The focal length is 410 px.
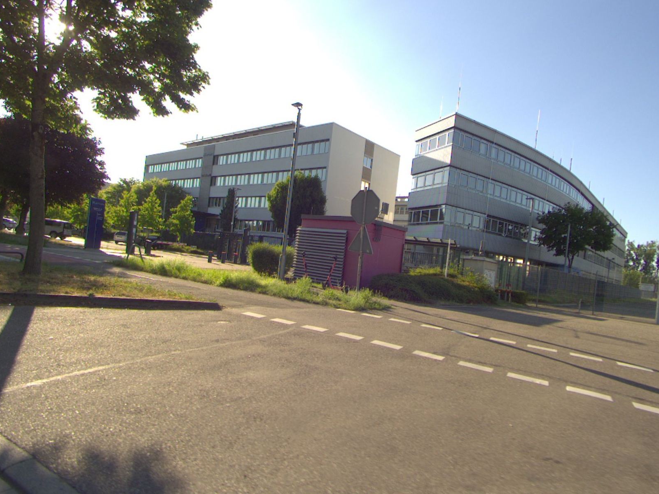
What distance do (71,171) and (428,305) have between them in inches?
1080

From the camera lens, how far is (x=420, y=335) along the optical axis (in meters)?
7.67

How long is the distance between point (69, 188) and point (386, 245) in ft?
80.5

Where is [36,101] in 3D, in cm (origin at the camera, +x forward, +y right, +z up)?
(913, -653, 311)

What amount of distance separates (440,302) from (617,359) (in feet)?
24.3

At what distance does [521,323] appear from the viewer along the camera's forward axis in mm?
10784

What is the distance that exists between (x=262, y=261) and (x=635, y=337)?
14.8 metres

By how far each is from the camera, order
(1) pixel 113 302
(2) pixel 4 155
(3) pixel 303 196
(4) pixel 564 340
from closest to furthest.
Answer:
1. (1) pixel 113 302
2. (4) pixel 564 340
3. (2) pixel 4 155
4. (3) pixel 303 196

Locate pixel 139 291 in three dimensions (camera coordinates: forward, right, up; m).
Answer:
(9.02, -4.24, -0.95)

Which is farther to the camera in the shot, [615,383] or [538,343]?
[538,343]

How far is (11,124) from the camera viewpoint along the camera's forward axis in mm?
27060

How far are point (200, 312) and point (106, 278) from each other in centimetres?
437

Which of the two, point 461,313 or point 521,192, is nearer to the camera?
point 461,313

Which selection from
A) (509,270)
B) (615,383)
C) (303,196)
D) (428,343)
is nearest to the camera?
(615,383)

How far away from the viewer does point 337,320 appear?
27.4ft

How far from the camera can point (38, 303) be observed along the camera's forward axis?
6.98 m

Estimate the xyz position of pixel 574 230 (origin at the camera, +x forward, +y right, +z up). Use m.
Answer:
(42.63, 25.60, 1.61)

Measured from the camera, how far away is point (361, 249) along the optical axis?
11085 mm

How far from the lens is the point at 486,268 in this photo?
65.8 feet

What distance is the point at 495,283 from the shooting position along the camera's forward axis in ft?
70.0

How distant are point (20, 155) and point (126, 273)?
82.7 feet

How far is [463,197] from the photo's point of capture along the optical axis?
40149 millimetres

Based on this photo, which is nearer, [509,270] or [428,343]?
[428,343]
